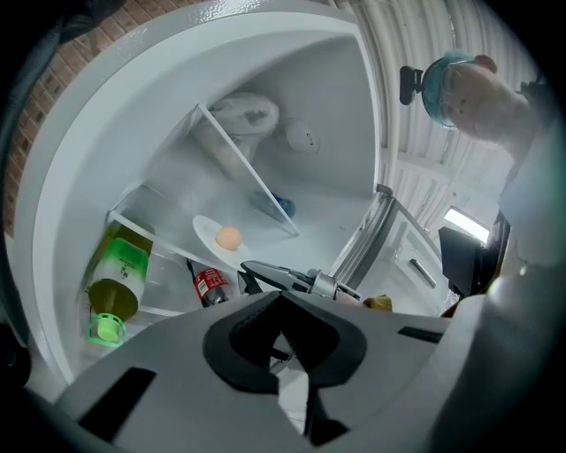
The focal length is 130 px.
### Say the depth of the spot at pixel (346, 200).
Approximately 41.4 centimeters

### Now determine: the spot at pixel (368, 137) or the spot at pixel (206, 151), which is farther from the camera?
The spot at pixel (206, 151)

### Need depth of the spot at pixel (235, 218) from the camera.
Approximately 56.8 centimeters

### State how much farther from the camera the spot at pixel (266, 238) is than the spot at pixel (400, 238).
Approximately 18.7 centimeters

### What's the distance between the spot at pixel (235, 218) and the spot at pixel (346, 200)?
Approximately 44.8 centimeters

